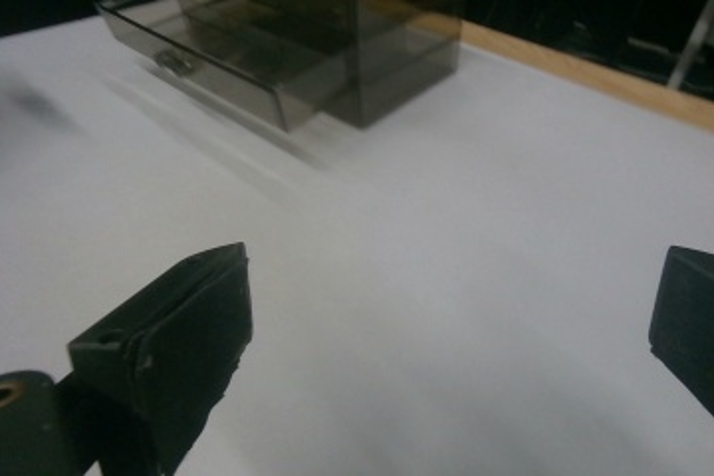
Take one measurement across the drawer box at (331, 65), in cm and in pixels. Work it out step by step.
Actual size ≈ 24.6 cm
Endpoints: (157, 65), (457, 65)
Size in pixels = 457 − 157 = 300 px
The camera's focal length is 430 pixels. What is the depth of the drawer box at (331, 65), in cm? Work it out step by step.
Distance = focal length × actual size / size in pixels = 430 × 24.6 / 300 = 35.3 cm
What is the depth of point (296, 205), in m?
0.280
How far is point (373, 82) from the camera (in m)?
0.320
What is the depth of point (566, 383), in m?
0.198
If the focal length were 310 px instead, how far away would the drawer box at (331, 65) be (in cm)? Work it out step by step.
Distance = focal length × actual size / size in pixels = 310 × 24.6 / 300 = 25.4 cm
